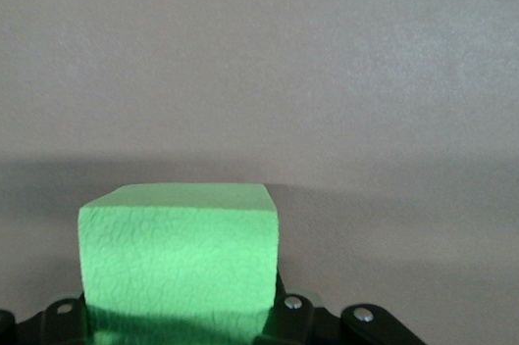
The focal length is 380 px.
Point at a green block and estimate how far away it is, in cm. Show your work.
Position in the image: (180, 256)
Endpoints: (81, 273), (275, 273)
Size in pixels = 275 − 81 = 194 px
True size ≈ 5.6 cm
Depth = focal length × true size ÷ size in pixels = 380 × 5.6 ÷ 194 = 11.0 cm
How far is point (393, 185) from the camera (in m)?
0.177
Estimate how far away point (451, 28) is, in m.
0.172
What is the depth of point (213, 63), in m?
0.185
